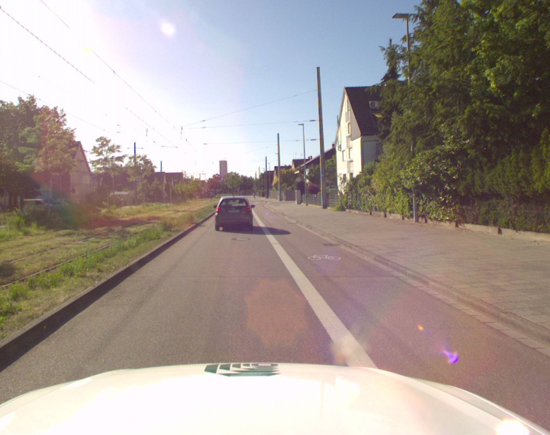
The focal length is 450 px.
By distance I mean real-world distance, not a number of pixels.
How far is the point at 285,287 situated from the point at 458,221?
34.5 ft

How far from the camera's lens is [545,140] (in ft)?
36.6

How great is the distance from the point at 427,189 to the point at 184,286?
11744 millimetres

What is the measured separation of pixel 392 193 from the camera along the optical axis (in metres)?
22.1

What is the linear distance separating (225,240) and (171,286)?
783 centimetres

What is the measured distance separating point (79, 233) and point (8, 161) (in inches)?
853

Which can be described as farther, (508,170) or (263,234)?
(263,234)

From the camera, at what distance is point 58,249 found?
12.9m

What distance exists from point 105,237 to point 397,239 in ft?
35.4

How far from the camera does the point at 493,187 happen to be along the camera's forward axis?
13.4 m

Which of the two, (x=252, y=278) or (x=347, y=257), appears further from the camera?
(x=347, y=257)

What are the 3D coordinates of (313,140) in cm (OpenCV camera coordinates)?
(314, -654, 3873)

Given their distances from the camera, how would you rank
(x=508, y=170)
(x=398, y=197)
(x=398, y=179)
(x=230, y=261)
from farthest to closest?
1. (x=398, y=197)
2. (x=398, y=179)
3. (x=508, y=170)
4. (x=230, y=261)

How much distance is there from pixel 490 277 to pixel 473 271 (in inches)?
21.6

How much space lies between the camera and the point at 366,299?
6.77 m

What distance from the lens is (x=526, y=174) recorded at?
11655mm

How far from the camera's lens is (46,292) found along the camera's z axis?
6654mm

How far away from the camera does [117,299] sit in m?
6.45

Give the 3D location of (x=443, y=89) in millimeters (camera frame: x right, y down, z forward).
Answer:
(4878, -3726, 13565)

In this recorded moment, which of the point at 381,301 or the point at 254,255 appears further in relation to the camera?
the point at 254,255

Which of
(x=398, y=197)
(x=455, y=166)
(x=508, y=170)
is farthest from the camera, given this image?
(x=398, y=197)

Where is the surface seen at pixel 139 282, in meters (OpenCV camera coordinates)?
(-2.40, 1.12, 7.75)

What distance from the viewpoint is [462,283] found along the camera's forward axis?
23.7 feet
